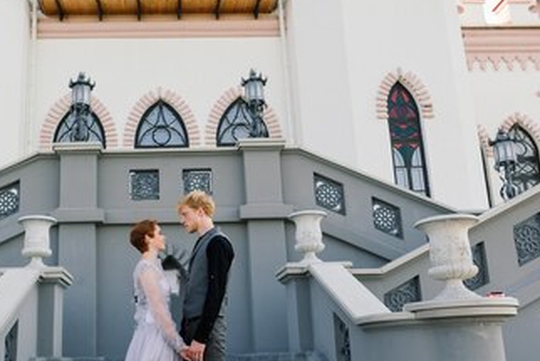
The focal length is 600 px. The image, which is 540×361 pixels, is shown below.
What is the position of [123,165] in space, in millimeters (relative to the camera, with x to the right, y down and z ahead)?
(-2163, -221, 8576)

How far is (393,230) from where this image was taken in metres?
9.09

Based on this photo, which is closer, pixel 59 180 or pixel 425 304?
pixel 425 304

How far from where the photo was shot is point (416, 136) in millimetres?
13862

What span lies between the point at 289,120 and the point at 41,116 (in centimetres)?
571

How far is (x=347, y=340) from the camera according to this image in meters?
6.16

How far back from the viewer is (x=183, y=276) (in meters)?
4.87

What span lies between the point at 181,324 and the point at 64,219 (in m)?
4.15

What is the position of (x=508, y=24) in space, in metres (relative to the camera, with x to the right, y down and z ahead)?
(6.21, -4.11, 17.20)

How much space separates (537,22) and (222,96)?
9159 mm

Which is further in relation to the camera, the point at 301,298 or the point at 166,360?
the point at 301,298

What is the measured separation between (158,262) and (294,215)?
3079mm

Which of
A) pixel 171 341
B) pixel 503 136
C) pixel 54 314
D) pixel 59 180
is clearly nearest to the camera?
pixel 171 341

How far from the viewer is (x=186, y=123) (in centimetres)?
1373

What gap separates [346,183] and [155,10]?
7645 mm

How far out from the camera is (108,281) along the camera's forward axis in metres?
8.06

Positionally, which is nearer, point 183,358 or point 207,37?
point 183,358

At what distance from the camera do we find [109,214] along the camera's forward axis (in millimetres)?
8258

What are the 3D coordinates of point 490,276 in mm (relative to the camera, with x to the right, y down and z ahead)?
(2582, 1155, 7563)

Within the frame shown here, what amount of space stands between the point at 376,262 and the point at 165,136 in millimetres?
6685

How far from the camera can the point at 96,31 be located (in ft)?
46.2

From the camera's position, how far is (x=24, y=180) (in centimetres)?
831

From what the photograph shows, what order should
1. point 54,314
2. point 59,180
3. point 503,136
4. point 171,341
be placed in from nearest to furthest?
point 171,341
point 54,314
point 59,180
point 503,136
